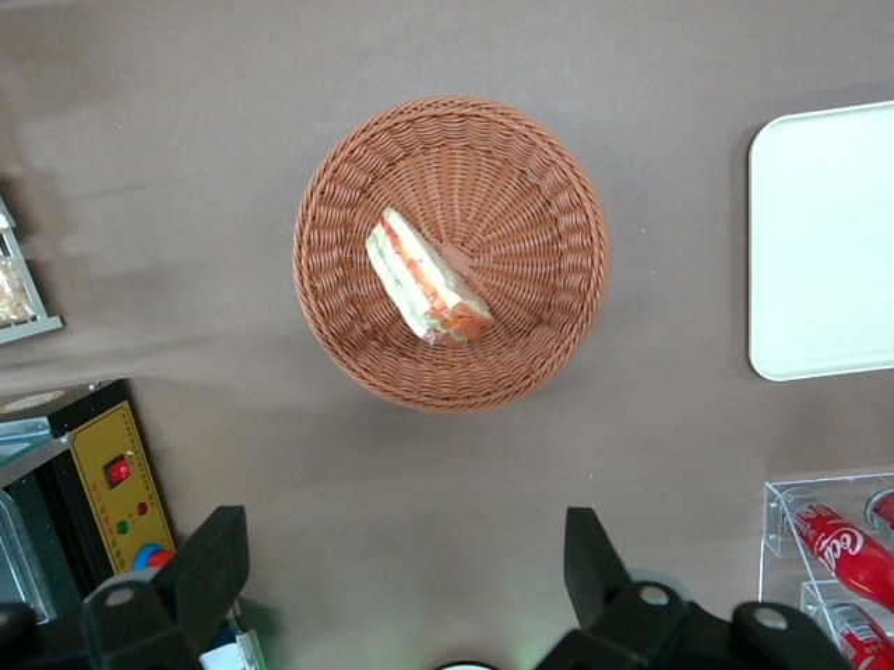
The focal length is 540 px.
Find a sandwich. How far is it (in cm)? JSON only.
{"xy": [423, 277], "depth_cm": 45.9}
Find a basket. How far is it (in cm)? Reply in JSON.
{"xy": [451, 251], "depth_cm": 53.9}
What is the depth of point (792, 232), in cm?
53.6
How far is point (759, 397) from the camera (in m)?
0.583
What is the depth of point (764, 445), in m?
0.596
